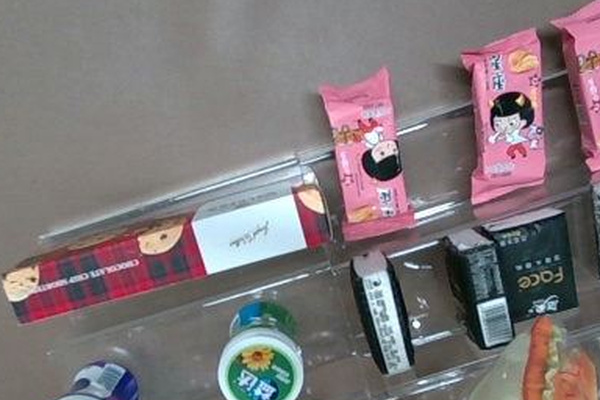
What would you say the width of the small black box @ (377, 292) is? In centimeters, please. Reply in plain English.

The small black box @ (377, 292): about 3.0 cm.

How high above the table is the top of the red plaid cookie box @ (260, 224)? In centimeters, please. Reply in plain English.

Its top is 11.5 cm up.

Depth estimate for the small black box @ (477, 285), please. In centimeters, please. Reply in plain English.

39.9 cm from the camera.

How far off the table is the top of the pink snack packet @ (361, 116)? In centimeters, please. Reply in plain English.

It reaches 6.8 cm.

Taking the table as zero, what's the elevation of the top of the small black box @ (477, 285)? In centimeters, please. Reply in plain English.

It reaches 14.7 cm.

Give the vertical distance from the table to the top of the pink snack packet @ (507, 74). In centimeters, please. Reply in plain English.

Its top is 6.8 cm up.

